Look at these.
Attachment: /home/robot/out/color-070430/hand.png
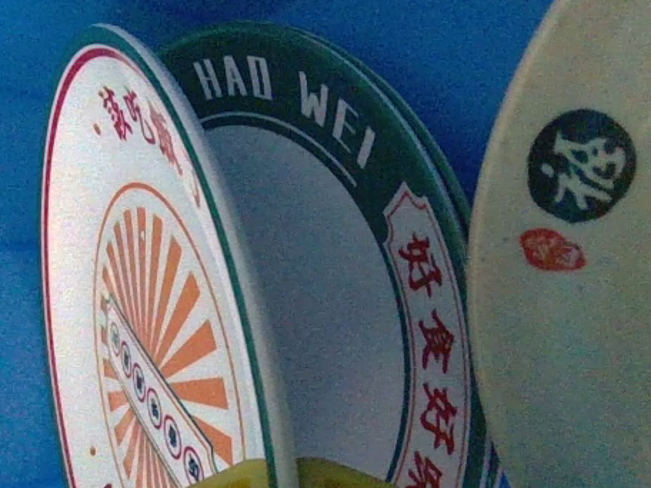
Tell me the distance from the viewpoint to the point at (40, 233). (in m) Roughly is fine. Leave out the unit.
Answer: 0.21
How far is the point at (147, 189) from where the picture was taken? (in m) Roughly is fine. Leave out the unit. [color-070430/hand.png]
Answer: 0.14
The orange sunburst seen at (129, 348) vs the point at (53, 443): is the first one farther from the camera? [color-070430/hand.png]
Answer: No.
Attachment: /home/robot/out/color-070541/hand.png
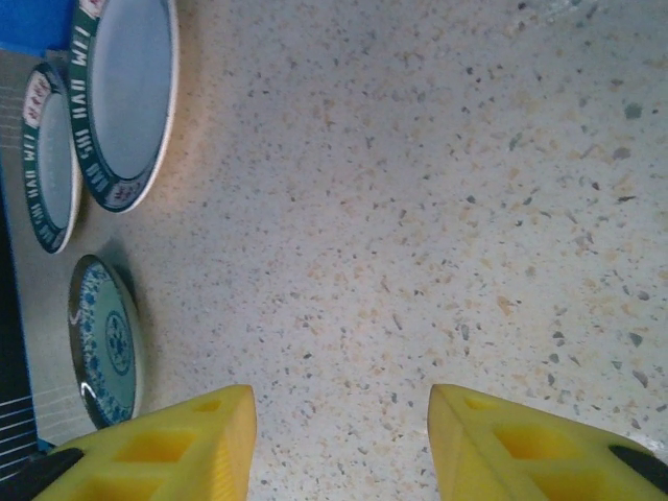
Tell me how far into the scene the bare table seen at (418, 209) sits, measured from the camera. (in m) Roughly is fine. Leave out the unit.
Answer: 0.14
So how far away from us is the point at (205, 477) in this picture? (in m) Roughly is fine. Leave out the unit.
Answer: 0.06
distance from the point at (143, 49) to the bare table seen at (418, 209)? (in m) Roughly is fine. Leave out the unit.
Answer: 0.23
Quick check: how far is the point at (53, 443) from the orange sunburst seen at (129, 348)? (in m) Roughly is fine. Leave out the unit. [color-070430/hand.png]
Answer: 0.08
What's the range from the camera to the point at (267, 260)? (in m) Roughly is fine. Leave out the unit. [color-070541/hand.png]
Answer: 0.20
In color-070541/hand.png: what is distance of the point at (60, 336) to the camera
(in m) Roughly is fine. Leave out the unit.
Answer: 0.48
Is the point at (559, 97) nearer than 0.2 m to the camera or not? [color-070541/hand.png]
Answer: Yes.
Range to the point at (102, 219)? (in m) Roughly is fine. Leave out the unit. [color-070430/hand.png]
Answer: 0.17
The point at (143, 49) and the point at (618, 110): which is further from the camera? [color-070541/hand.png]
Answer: point at (143, 49)
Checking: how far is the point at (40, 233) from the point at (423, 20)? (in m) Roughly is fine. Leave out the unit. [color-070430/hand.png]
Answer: 0.16
